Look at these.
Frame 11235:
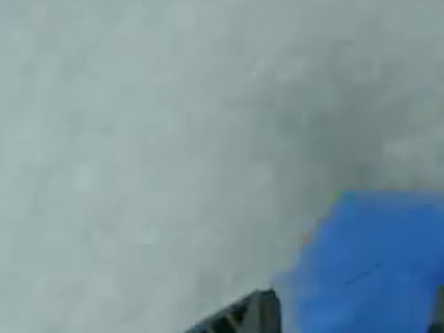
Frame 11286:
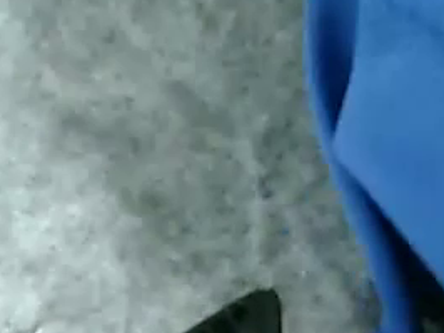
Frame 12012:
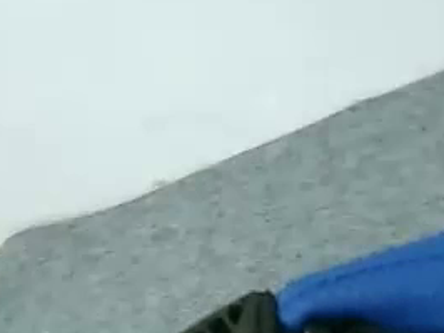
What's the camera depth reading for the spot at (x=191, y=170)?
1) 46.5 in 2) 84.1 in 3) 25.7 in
3) 25.7 in
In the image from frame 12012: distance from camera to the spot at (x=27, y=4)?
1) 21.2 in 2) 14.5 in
1) 21.2 in
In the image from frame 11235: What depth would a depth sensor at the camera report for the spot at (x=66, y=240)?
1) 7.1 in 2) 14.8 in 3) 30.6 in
2) 14.8 in
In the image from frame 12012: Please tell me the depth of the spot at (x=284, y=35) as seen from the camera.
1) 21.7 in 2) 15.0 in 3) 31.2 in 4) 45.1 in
1) 21.7 in
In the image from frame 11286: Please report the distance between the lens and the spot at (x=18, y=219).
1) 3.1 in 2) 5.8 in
2) 5.8 in
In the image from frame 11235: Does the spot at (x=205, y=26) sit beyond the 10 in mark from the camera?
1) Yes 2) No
1) Yes
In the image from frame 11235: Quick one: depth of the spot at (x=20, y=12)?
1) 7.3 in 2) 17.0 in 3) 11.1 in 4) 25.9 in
2) 17.0 in
